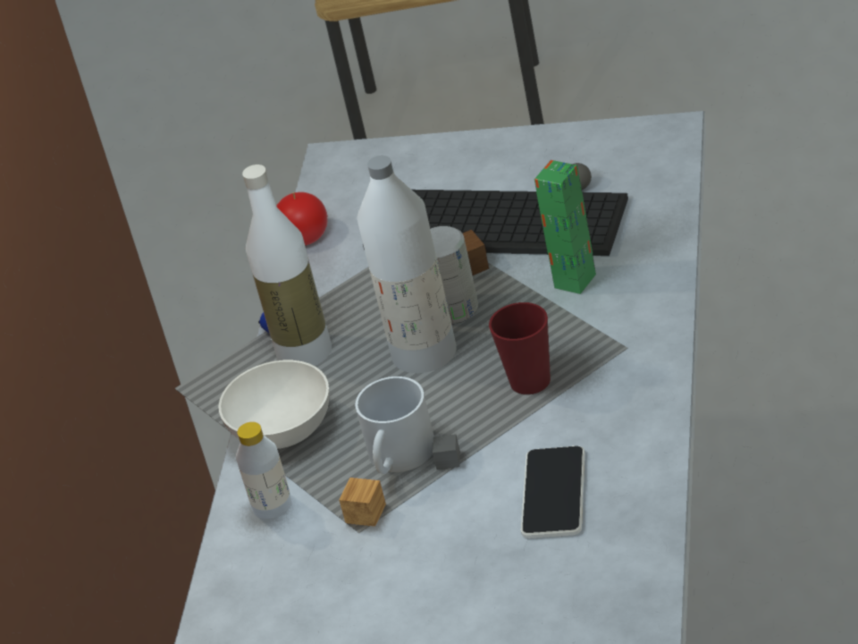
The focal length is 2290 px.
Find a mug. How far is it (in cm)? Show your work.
Pixel: (395, 424)
Edge pixels: (384, 379), (407, 470)
Span in the image = sqrt((407 - 384)^2 + (470 - 379)^2) = 94 px
True span ≈ 12.0 cm
Distance from the camera = focal length * true span / span in the image = 2290 * 12.0 / 94 = 292.3 cm
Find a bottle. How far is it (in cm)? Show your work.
Pixel: (262, 472)
Edge pixels: (242, 475), (281, 463)
Span in the image = sqrt((281 - 242)^2 + (475 - 463)^2) = 41 px
True span ≈ 5.0 cm
Distance from the camera = focal length * true span / span in the image = 2290 * 5.0 / 41 = 279.3 cm
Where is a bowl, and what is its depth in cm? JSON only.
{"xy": [277, 401], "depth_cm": 300.5}
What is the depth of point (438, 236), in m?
3.032
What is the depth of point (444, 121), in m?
5.135
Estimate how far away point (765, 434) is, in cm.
415.7
